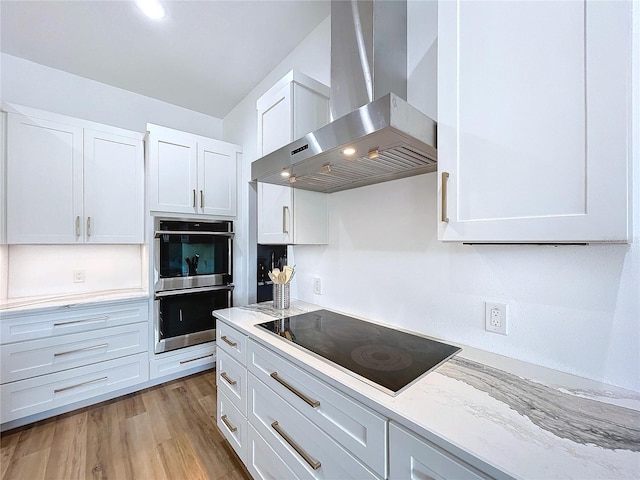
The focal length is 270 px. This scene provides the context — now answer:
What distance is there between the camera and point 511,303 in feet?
3.39

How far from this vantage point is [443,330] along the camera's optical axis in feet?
4.09

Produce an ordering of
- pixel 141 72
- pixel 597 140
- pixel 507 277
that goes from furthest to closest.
pixel 141 72
pixel 507 277
pixel 597 140

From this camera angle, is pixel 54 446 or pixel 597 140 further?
pixel 54 446

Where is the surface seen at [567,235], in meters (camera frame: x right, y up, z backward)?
(0.63, 0.01, -0.69)

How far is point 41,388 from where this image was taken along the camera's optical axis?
196 centimetres

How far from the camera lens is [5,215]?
1969mm

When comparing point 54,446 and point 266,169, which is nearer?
point 266,169

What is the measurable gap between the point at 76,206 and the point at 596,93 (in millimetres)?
3113

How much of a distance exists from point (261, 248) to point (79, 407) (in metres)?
1.91

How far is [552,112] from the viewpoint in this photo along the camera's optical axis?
0.72 metres

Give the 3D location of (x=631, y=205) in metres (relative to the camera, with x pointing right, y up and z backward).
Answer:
(0.71, 0.08, -0.62)

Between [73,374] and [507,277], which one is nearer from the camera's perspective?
[507,277]

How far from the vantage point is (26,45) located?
83.7 inches

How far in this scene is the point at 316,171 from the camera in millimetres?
1320

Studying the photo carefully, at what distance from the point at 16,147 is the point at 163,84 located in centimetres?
127

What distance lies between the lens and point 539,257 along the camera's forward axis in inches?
38.2

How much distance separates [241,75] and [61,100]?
163 cm

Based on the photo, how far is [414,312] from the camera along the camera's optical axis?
1.36 metres

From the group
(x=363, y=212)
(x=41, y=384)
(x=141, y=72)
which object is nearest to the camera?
(x=363, y=212)

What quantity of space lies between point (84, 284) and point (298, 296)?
2.04m

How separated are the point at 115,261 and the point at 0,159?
110 centimetres

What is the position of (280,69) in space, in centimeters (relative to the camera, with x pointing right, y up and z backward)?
(-34, 149, -235)
